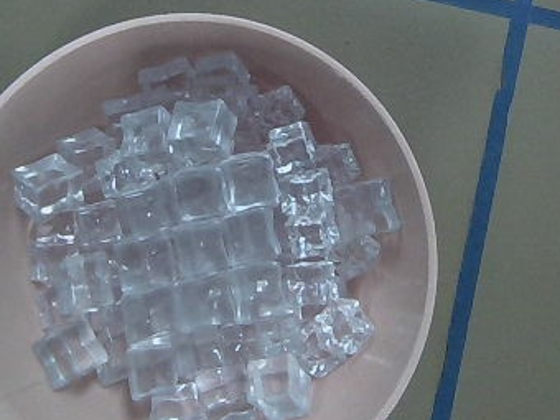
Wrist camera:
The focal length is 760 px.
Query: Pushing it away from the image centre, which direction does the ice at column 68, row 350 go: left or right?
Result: Left.
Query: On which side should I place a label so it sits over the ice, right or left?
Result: Left.
